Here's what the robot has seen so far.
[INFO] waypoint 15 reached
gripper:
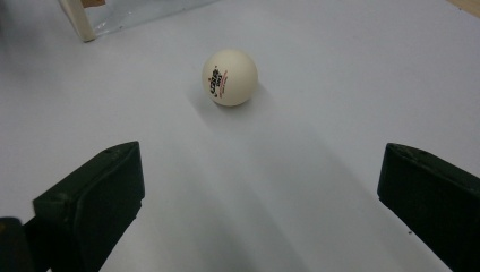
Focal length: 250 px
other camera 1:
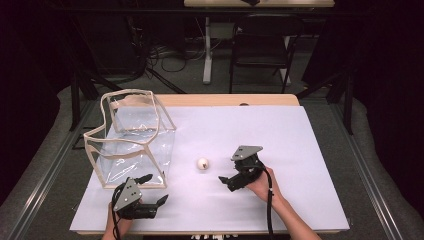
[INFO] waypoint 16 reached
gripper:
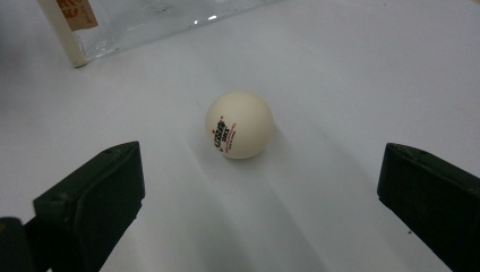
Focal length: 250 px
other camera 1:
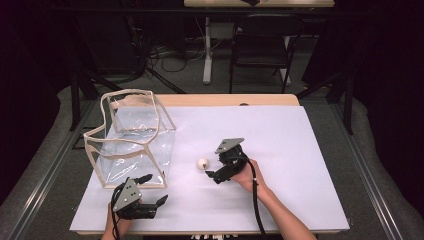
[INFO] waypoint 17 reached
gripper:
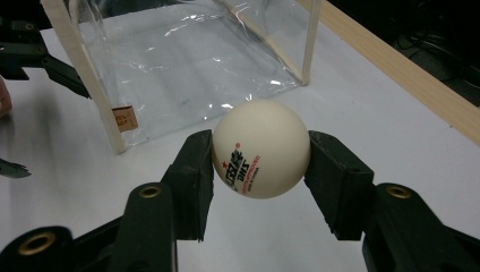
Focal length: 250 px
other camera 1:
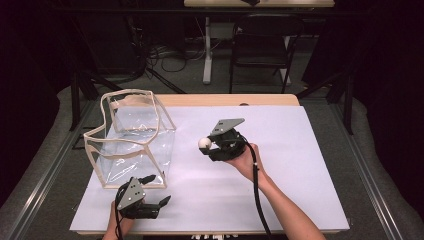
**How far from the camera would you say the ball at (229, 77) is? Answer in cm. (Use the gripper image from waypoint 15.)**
Around 15.9 cm

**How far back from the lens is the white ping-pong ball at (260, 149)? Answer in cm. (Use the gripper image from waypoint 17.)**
Around 7.1 cm

